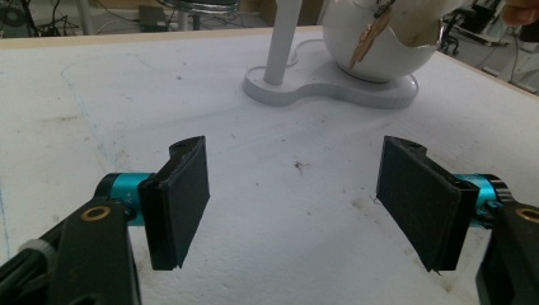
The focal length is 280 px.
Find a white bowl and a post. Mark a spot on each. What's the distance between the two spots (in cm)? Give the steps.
White bowl: pixel (374, 43), depth ≈ 28.6 cm
Post: pixel (284, 38), depth ≈ 25.6 cm
Gap in the image plane ≈ 9.6 cm
Depth gap = 28.6 - 25.6 = 3.0 cm
Total distance = √(gap in the image plane² + depth gap²) = √(9.6² + 3.0²) = 10.1 cm
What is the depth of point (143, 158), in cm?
19.1
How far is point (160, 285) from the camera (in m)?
0.131
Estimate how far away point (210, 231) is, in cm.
15.8
